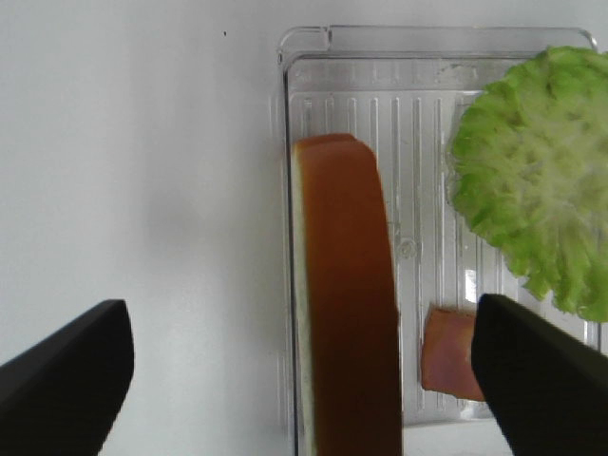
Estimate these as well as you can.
> What is the true 3D distance from the spot at pixel x=41, y=338 to the spot at pixel x=220, y=53?
6.1 inches
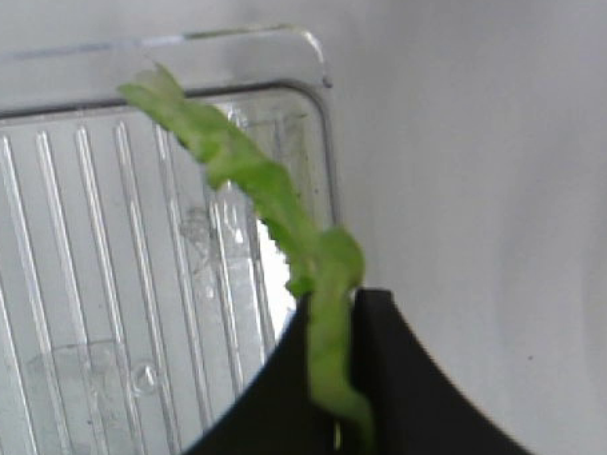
> What is the true 3D distance from the spot at pixel x=430, y=306 to the spot at pixel x=190, y=204?
3.0 inches
